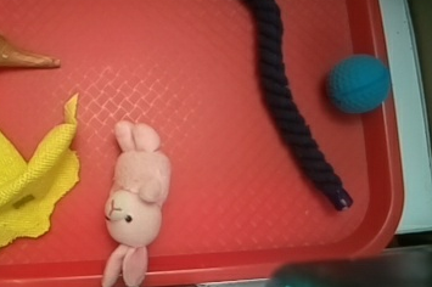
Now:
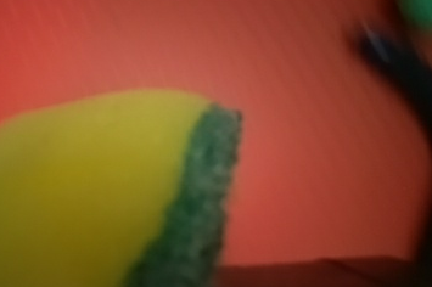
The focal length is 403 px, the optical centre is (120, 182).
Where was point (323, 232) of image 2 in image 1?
[187, 75]
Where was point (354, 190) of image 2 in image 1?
[199, 43]
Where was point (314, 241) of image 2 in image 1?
[183, 81]
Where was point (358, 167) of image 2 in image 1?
[196, 28]
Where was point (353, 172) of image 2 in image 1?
[194, 32]
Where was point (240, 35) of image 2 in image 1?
out of view
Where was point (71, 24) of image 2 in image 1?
out of view
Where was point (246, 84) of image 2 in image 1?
out of view
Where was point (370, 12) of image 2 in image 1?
out of view
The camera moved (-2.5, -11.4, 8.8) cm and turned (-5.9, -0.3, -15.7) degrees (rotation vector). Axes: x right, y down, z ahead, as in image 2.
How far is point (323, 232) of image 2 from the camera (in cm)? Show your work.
In image 1: (187, 75)
Lens distortion: small
Without the rotation = (187, 75) rotated by (5.9, 0.3, 15.7) degrees = (224, 53)
Disparity in y = 53 - 232 = -179 px
Pixels from centre = 53 - 182 = -129 px
Depth = (focal length × move down - pixels from centre × move ahead) / disparity = (403 × (-11.4) - (-129) × 8.8) / (-179) = (-4594.2 - (-1135.2)) / (-179) = -3459 / (-179) = 19.3 cm
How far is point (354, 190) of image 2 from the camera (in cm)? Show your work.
In image 1: (199, 43)
Lens distortion: too large to triangulate
Depth ≈ 18.8 cm
